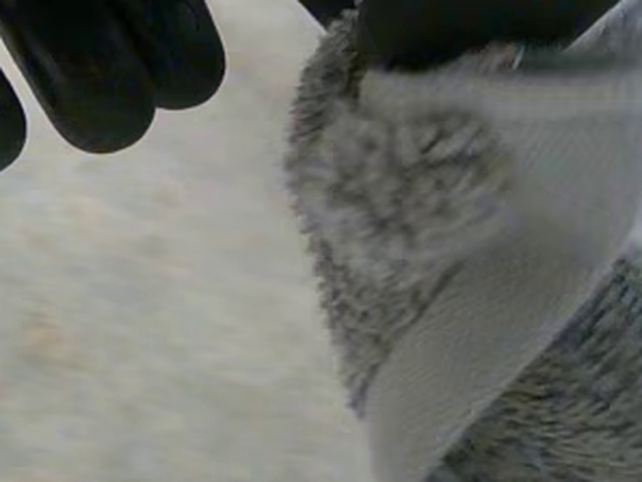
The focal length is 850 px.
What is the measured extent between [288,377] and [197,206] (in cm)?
15.4

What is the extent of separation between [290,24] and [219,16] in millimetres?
63

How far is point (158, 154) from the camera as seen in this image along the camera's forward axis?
2.257 feet

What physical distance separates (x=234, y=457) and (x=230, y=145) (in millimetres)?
248

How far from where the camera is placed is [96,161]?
67.4 cm

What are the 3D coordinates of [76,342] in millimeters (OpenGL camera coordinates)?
(-189, -79, -648)

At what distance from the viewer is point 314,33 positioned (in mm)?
740

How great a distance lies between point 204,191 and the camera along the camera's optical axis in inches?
27.28

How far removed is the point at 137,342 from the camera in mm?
661

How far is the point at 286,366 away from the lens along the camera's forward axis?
0.688 metres

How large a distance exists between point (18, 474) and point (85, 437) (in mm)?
55

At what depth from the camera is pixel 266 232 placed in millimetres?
702

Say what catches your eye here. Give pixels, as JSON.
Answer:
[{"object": "fleece hem", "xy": [478, 197]}]

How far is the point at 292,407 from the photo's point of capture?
2.245ft

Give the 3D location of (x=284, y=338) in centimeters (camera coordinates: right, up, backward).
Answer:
(-3.1, -7.7, -69.1)
